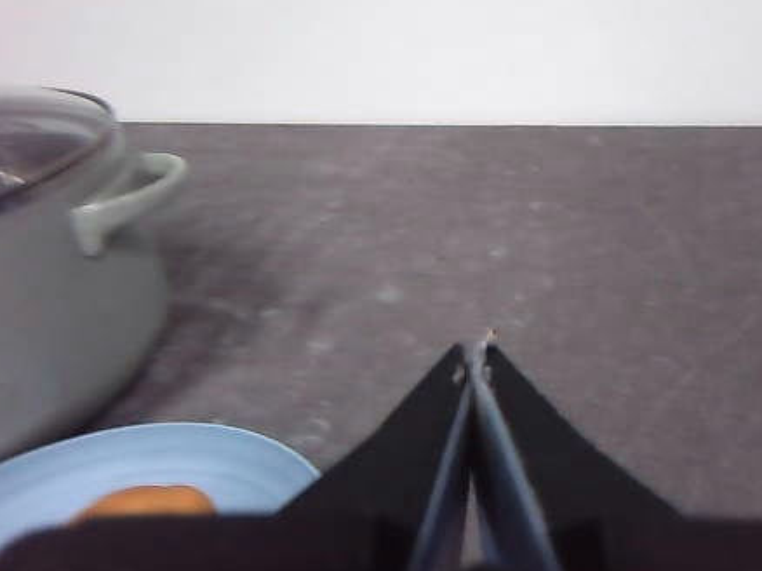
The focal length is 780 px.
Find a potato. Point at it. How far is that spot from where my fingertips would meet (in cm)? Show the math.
Where the fingertips would meet: at (472, 364), depth: about 13.4 cm
Potato: at (148, 500), depth: about 27.6 cm
Forward = object depth - fingertip depth = 27.6 - 13.4 = 14.2 cm
Right of the fingertips: about -11.4 cm
Down from the fingertips: about 7.5 cm
Distance = sqrt(forward^2 + right^2 + down^2) = sqrt(14.2^2 + (-11.4)^2 + 7.5^2) = 19.7 cm
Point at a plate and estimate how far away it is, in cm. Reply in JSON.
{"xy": [6, 510], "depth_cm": 33.2}
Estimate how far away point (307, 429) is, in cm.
39.2
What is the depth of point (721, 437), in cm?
36.9
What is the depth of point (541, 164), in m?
0.70
